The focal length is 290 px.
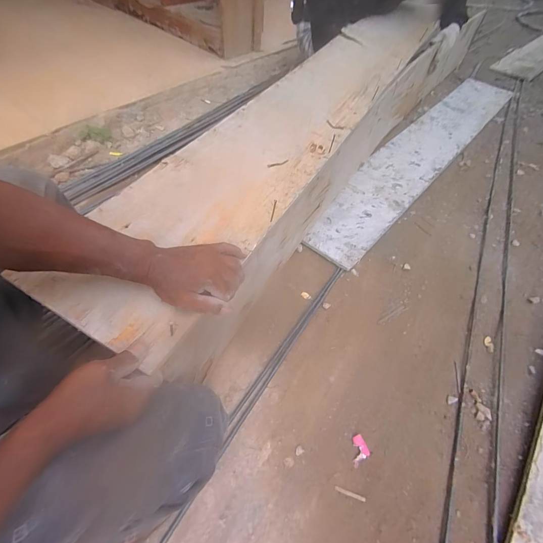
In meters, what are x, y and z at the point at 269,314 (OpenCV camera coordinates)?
(-0.005, 0.105, 0.702)

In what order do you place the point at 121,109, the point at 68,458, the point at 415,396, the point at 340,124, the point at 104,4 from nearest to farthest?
the point at 68,458
the point at 415,396
the point at 340,124
the point at 121,109
the point at 104,4

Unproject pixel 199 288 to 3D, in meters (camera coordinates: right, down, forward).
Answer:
(-0.089, 0.022, 0.364)

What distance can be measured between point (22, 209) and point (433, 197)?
3.633 ft

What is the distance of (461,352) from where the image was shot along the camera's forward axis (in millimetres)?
682

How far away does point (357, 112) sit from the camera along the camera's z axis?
74.5 centimetres

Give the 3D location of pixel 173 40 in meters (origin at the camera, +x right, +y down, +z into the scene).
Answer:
(-0.521, -1.224, 1.577)

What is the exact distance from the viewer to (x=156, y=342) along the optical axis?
35.4 centimetres

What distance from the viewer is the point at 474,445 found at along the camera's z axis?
56.8 cm

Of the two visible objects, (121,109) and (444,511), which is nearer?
(444,511)

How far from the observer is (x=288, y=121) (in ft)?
2.194

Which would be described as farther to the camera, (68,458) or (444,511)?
(444,511)

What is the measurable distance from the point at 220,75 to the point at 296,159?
3.488 feet

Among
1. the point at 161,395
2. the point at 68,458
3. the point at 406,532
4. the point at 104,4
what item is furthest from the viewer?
the point at 104,4

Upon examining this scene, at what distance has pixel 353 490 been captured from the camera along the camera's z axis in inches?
19.89

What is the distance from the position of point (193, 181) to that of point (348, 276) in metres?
0.470

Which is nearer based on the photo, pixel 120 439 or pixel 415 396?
pixel 120 439

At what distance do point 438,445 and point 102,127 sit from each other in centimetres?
135.6

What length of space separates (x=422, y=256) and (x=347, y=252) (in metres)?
0.233

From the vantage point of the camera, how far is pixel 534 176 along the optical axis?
1.167 m

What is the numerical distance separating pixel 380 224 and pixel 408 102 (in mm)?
669

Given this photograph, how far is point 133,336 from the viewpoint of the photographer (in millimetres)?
355

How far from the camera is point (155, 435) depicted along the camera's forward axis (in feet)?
1.096
